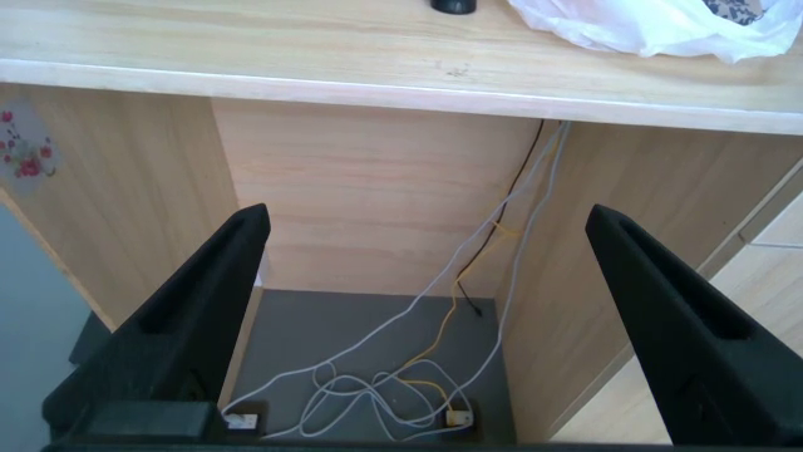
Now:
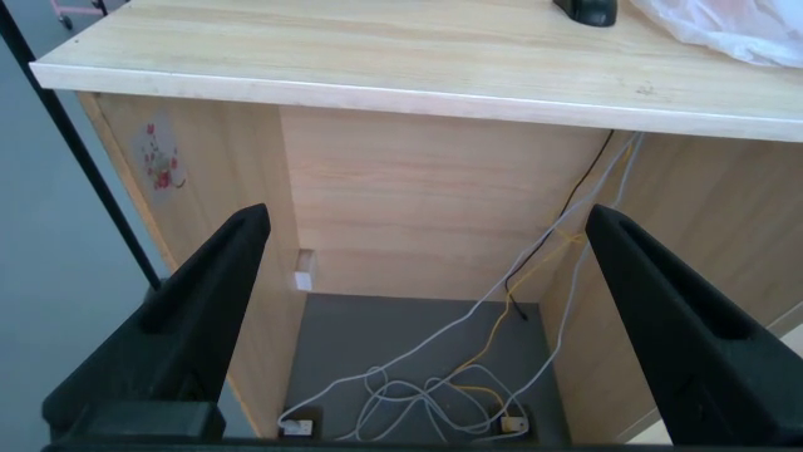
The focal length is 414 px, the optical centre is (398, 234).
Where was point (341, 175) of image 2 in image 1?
[280, 169]
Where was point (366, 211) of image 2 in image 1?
[310, 206]
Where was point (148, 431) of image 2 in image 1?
on the gripper
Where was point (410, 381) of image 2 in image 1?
[358, 375]
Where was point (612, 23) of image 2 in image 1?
[472, 10]
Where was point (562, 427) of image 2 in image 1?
[508, 421]
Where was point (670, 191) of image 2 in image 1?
[590, 182]
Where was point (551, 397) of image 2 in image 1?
[499, 391]
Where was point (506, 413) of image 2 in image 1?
[449, 407]
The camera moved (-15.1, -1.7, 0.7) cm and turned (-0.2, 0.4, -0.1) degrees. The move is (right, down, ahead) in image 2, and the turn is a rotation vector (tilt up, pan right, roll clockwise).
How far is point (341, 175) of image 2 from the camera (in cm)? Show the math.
Match in image 1: (280, 169)
Lens distortion: small
With the camera's turn undone = (280, 169) rotated by (0.2, -0.4, 0.1) degrees = (277, 167)
Parallax in x = 277 - 341 = -64 px
Pixels from centre = 277 - 398 = -121 px
Depth = (focal length · move right - pixels from centre · move ahead) / parallax = (414 · (-15.1) - (-121) · 0.7) / (-64) = (-6251.4 - (-84.7)) / (-64) = -6166.7 / (-64) = 96.4 cm
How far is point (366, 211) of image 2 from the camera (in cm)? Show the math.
Match in image 1: (310, 206)
Lens distortion: small
With the camera's turn undone = (310, 206) rotated by (0.2, -0.4, 0.1) degrees = (307, 204)
Parallax in x = 307 - 366 = -59 px
Pixels from centre = 307 - 398 = -91 px
Depth = (focal length · move right - pixels from centre · move ahead) / parallax = (414 · (-15.1) - (-91) · 0.7) / (-59) = (-6251.4 - (-63.7)) / (-59) = -6187.7 / (-59) = 104.9 cm
